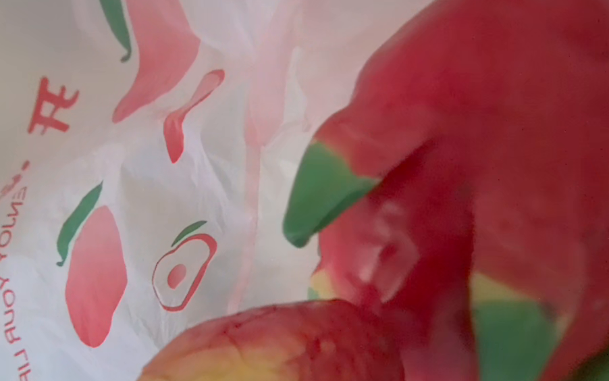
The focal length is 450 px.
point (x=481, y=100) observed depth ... 11.1 centimeters
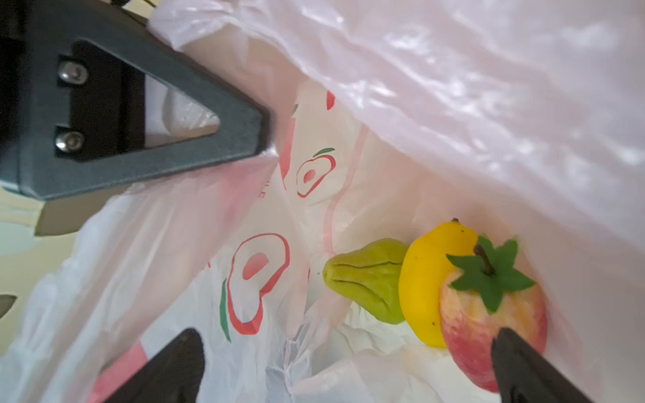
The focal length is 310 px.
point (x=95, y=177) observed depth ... 10.7 centimeters
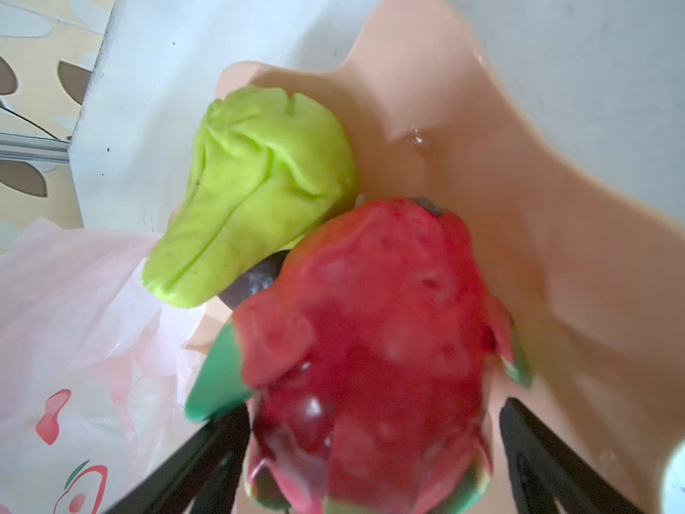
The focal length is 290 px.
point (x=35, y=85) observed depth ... 50.9 centimeters
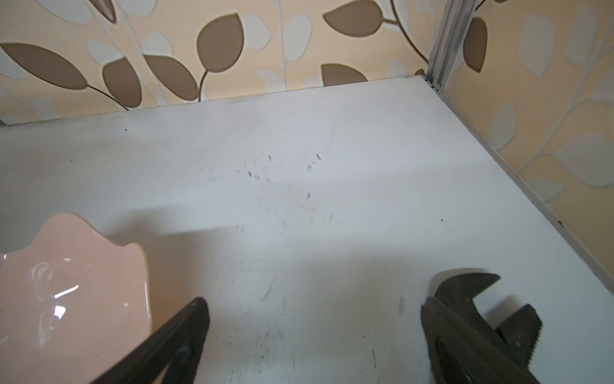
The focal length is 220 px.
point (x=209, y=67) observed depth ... 42.0 centimeters
